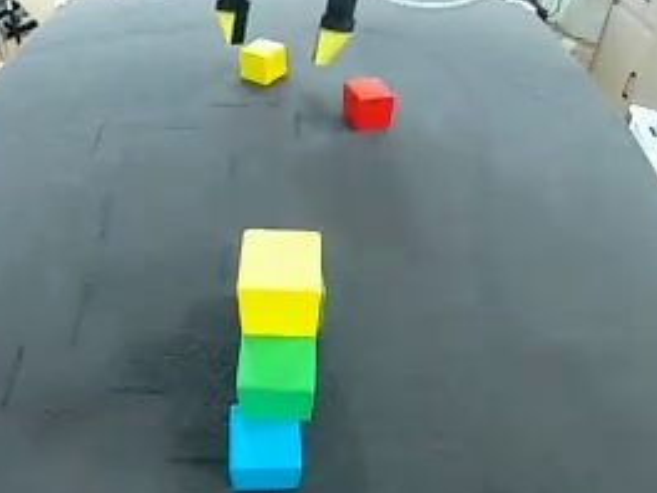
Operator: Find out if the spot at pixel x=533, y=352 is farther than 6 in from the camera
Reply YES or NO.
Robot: YES
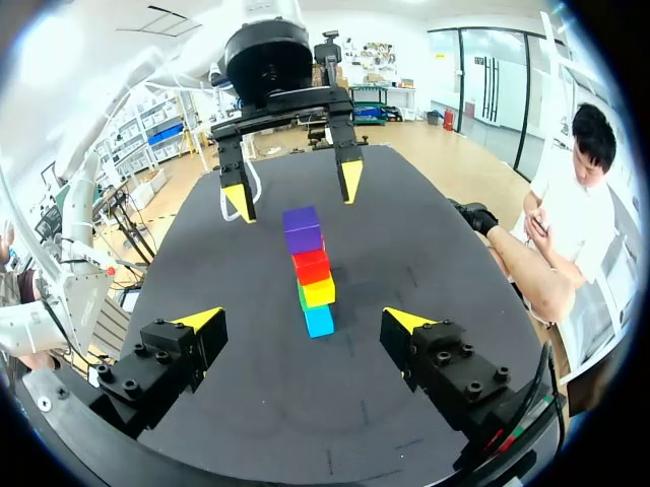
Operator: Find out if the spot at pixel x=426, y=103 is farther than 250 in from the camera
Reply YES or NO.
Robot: NO
